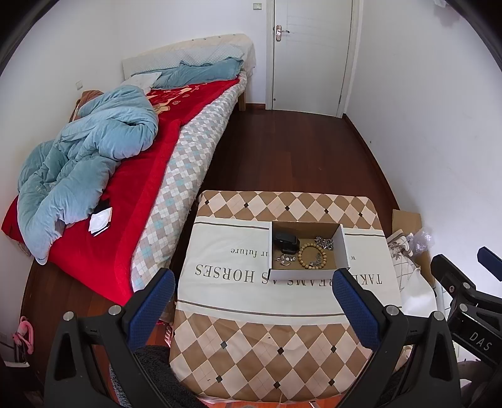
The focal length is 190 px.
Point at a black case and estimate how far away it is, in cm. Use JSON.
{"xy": [285, 242], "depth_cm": 45.0}
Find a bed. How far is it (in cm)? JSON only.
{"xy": [132, 176], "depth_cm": 59.6}
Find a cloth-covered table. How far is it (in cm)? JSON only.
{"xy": [238, 301], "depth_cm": 40.2}
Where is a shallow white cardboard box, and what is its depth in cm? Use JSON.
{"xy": [307, 274], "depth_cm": 39.3}
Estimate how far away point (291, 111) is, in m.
2.043
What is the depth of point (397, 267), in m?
0.659
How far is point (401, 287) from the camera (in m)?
0.605
